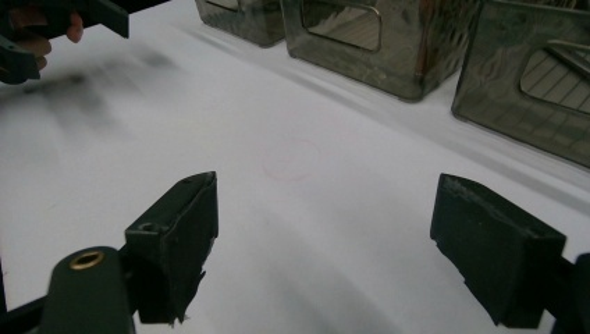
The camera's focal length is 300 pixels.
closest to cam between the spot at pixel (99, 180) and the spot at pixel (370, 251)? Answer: The spot at pixel (370, 251) is in front.
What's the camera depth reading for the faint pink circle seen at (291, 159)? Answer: About 0.202 meters from the camera.
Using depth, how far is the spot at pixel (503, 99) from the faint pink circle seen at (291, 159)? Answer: The distance is about 0.132 meters.
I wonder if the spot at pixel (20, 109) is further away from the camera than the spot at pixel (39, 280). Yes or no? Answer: yes
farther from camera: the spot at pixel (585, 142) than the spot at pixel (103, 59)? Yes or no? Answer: no
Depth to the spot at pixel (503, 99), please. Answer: Depth: 0.178 meters.
